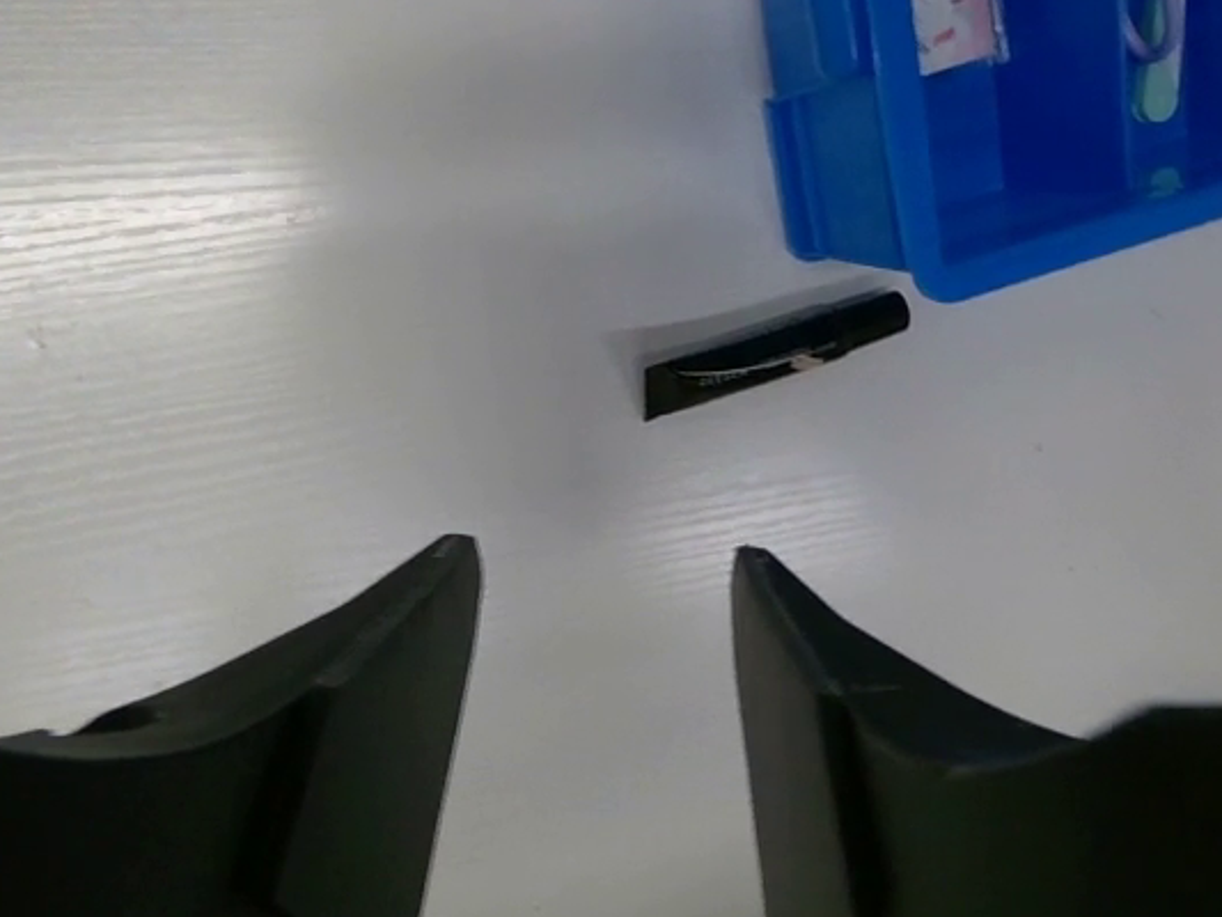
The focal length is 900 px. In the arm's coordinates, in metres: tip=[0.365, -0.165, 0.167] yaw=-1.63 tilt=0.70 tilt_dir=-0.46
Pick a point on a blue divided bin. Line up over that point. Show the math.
Blue divided bin: pixel (973, 177)
Spot straight below the gripper: (471, 400)
Gap right in the image ≈ 0.177 m
Gap up in the image ≈ 0.073 m
Image right, in the arm's axes = (cos(yaw), sin(yaw)) = (cos(-1.63), sin(-1.63)) = (-0.059, -0.998)
Image up, in the arm's axes = (-sin(yaw), cos(yaw)) = (0.998, -0.059)
Move = gap right * image right + gap up * image up = 0.177 * (-0.059, -0.998) + 0.073 * (0.998, -0.059) = (0.062, -0.181) m
New position = tip + move = (0.365, -0.165) + (0.062, -0.181) = (0.427, -0.346) m
Distance to move = sqrt(0.062^2 + (-0.181)^2) = 0.191 m
Already lined up (within 0.02 m)? 0.191 >= 0.02, so no
